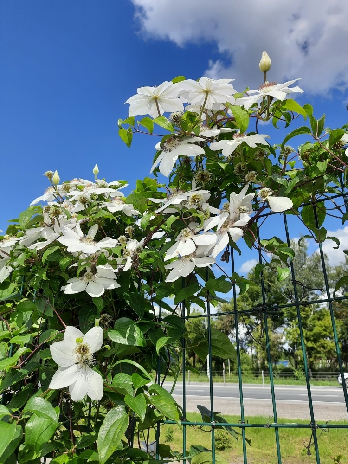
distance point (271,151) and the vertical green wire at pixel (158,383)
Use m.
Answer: 0.521
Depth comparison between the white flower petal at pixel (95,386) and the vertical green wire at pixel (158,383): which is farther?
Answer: vertical green wire
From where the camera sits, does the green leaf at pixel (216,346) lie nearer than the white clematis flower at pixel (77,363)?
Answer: Nope
